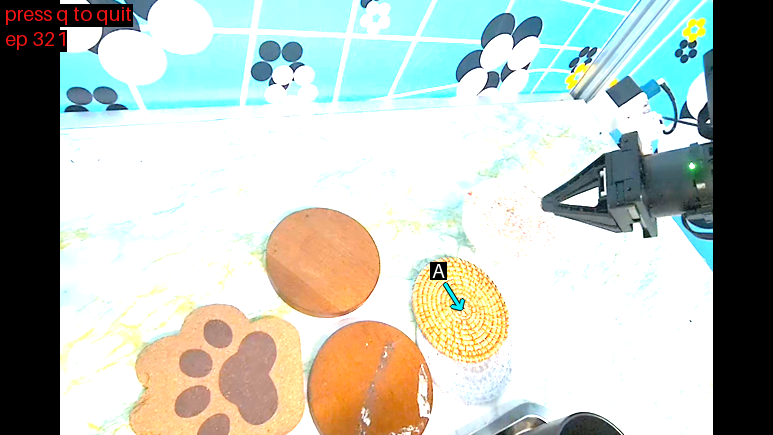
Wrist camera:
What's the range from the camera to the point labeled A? Approx. 0.414 meters
